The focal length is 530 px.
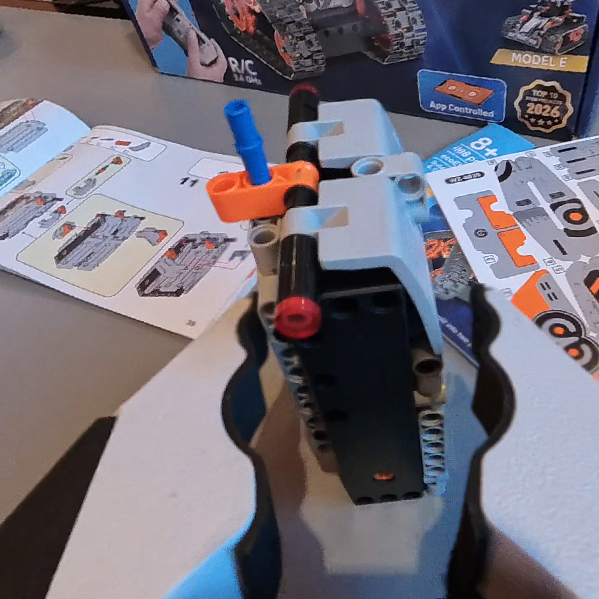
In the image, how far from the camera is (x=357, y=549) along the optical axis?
0.166 m

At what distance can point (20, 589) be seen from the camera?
0.068 metres

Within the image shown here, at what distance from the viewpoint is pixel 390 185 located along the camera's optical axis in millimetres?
107

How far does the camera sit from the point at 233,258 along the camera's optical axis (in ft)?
0.897

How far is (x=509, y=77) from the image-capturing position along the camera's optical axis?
0.913ft

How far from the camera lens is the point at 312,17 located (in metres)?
0.323

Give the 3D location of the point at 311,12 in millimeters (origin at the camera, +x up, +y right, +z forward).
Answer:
(164, 11, 321)

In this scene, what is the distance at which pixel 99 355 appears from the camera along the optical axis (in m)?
0.251

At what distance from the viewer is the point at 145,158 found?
348mm

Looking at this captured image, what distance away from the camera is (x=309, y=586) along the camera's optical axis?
0.534 feet
